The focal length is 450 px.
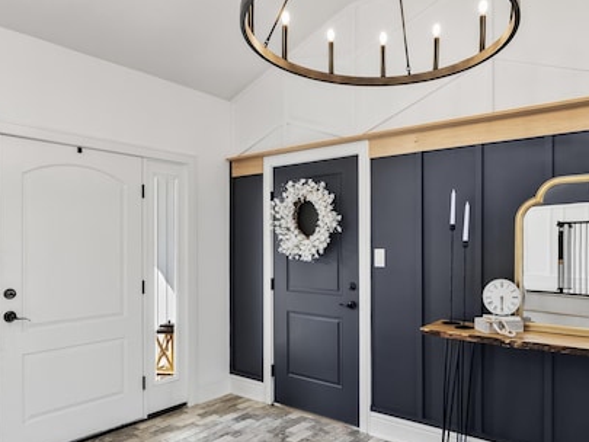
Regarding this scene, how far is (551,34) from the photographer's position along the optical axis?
2.54 m

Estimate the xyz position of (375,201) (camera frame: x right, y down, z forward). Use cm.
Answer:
(63, -15, 336)

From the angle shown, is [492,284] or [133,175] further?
[133,175]

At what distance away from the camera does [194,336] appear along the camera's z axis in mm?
4141

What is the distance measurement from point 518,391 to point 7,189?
3.55m

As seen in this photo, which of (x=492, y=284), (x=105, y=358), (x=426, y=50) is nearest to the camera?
(x=492, y=284)

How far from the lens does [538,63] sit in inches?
101

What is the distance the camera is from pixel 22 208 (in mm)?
3315

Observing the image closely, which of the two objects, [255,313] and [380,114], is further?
[255,313]

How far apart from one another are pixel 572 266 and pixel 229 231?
306cm

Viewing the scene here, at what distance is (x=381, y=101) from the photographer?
332 centimetres

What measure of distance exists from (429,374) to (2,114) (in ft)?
10.9

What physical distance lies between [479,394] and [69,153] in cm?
333

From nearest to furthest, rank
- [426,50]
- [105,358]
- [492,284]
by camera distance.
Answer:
[492,284], [426,50], [105,358]

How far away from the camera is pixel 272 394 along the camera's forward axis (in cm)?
401

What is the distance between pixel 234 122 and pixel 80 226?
170 centimetres

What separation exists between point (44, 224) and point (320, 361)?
2.25 metres

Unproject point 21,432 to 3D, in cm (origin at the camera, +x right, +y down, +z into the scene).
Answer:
(-180, 142, 320)

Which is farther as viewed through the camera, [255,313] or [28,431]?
[255,313]

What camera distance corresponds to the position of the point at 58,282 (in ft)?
11.3

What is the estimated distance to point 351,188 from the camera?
352 centimetres

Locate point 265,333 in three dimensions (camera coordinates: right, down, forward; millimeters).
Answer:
(-248, 1027, 4100)

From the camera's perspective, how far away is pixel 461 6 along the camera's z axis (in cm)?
293
